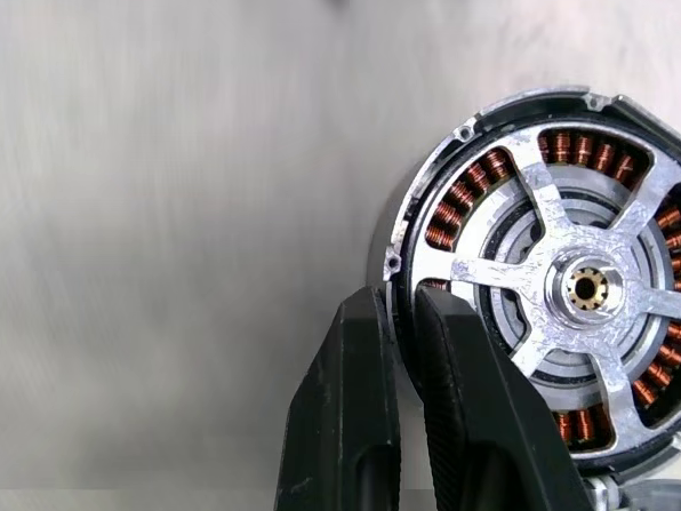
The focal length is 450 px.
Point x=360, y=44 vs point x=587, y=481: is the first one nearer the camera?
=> Nope
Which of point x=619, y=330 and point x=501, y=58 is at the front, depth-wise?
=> Point x=619, y=330
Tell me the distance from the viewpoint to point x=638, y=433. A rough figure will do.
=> Approximately 10 cm
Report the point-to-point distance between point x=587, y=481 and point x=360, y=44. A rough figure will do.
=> Approximately 12 cm
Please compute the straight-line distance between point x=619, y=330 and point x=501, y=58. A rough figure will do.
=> Approximately 8 cm
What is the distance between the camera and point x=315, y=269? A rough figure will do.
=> Approximately 12 cm
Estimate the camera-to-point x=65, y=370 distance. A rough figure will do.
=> Approximately 9 cm
